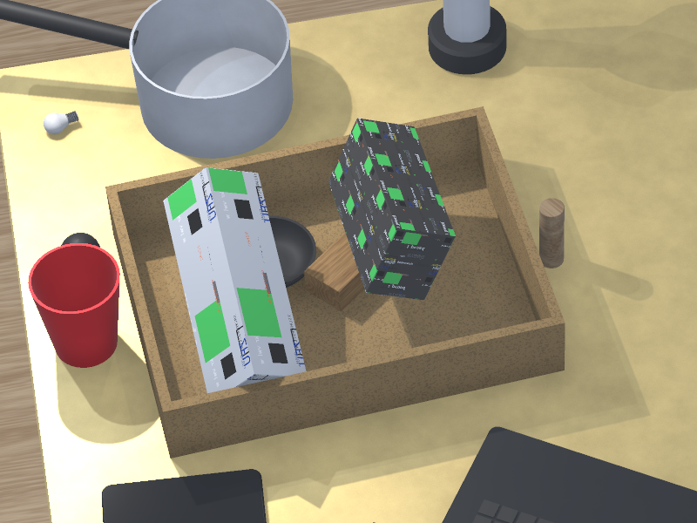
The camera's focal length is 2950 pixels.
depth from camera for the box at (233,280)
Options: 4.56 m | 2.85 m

2.85 m

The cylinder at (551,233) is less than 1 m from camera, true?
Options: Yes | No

No

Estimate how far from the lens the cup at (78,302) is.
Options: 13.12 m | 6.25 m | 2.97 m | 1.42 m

2.97 m

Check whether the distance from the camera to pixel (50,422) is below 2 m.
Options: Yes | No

No

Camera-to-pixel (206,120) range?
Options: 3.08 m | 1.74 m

3.08 m

